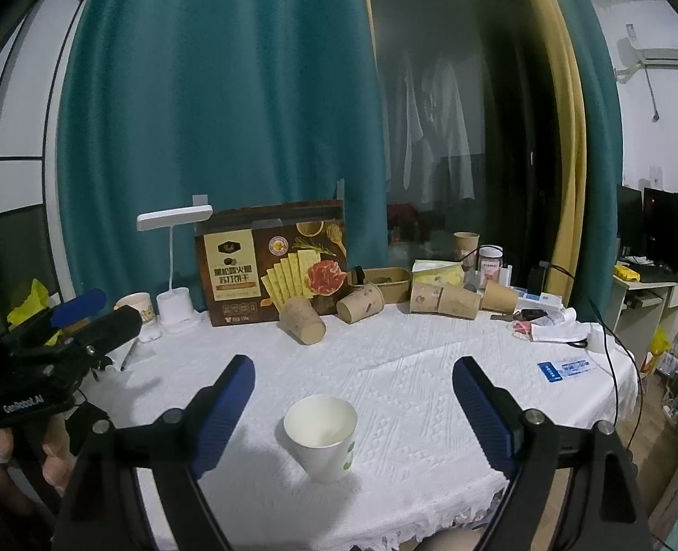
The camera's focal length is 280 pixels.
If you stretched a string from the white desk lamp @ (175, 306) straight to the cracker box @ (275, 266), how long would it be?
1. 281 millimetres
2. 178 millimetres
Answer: 1. 281 millimetres
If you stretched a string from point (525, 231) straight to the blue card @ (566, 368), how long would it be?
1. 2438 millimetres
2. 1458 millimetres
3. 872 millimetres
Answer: 3. 872 millimetres
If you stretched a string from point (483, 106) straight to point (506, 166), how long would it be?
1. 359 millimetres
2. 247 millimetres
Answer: 1. 359 millimetres
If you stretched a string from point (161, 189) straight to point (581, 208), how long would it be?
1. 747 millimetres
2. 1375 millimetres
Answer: 2. 1375 millimetres
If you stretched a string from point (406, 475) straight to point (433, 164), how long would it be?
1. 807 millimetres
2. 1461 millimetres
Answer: 2. 1461 millimetres
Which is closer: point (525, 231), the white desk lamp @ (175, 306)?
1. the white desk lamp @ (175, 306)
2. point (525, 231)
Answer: 1. the white desk lamp @ (175, 306)
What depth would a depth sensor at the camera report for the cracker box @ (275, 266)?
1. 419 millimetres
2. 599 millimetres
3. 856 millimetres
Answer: 2. 599 millimetres
